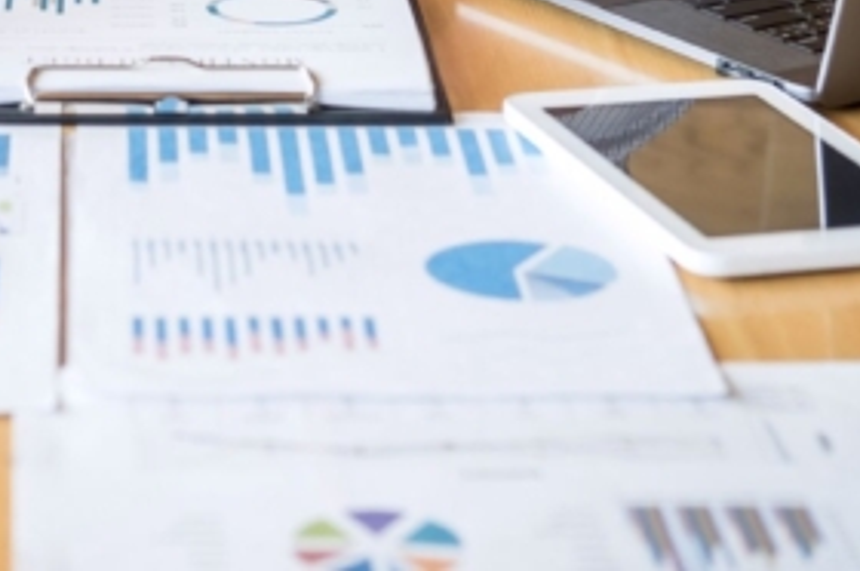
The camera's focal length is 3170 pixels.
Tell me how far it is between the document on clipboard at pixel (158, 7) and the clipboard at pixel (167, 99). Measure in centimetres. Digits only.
9
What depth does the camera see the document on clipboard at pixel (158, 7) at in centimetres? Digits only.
131
